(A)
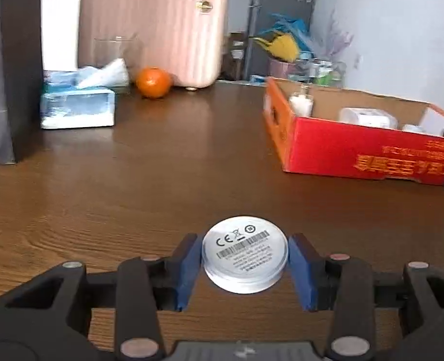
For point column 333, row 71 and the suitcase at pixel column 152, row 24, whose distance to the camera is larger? Point column 333, row 71.
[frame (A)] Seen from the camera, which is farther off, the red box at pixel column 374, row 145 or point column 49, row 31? Point column 49, row 31.
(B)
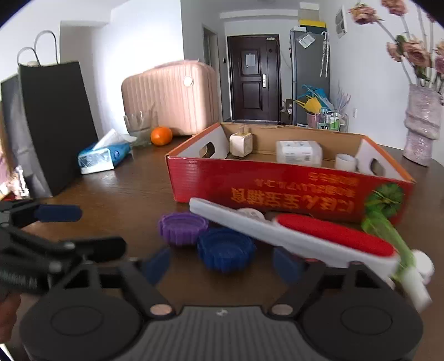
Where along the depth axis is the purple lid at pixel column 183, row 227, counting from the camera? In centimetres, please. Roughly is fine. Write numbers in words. Twenty-one centimetres.
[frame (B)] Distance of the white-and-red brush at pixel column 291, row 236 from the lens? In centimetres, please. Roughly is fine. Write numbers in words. Seventeen centimetres.
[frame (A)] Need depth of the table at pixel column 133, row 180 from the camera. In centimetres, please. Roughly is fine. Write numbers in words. Thirty-seven centimetres.
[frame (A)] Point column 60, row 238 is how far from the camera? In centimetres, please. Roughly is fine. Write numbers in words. Twenty-seven centimetres.
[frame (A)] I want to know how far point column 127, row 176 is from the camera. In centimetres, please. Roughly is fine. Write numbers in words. Thirty-seven centimetres.
